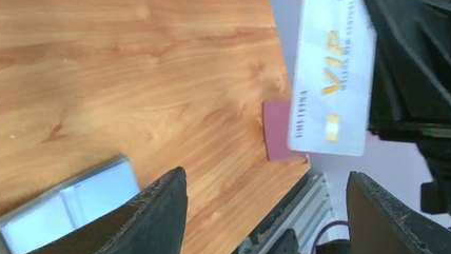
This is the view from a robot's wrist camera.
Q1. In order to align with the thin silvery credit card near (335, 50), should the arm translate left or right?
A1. right

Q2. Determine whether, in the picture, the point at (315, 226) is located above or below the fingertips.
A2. below

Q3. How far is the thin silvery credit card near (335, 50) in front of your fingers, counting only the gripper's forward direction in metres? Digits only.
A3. 0.061

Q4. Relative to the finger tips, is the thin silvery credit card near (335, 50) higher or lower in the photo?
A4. higher

